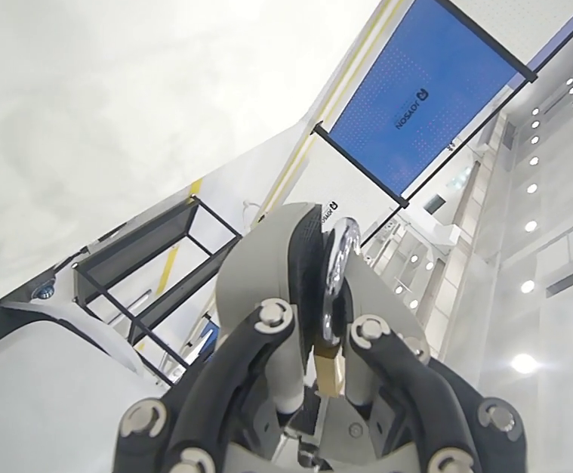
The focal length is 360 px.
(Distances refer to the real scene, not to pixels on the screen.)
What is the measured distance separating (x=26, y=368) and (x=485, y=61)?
9.994 feet

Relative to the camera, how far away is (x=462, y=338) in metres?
9.93

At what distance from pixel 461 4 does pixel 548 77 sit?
39.111ft

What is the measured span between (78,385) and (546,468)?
385.70 inches

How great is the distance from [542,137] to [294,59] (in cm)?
1414.7

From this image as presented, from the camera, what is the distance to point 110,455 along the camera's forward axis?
0.41 m

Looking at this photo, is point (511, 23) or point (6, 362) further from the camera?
point (511, 23)

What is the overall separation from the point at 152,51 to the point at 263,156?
2934mm

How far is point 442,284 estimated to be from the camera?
10412 mm

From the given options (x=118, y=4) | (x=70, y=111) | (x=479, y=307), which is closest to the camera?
(x=118, y=4)

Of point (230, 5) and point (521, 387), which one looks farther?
point (521, 387)

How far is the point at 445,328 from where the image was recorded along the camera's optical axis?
1041.4cm

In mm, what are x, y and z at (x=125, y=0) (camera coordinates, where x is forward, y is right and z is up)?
(180, -78, 114)

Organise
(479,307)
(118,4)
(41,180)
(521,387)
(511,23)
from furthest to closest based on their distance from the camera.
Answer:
(479,307) > (521,387) > (511,23) > (41,180) > (118,4)

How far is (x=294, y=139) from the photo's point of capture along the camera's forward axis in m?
3.53

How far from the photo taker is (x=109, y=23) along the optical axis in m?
0.18

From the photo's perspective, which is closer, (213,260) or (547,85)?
(213,260)

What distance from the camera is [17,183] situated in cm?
22.2

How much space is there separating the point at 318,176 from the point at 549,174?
33.174ft

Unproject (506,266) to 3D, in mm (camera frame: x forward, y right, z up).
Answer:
(10021, 6529, -886)

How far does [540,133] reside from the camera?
11.38 m

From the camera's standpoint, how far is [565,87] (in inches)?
434.95

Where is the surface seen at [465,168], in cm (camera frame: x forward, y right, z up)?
(1089.6, 566.1, 218.1)
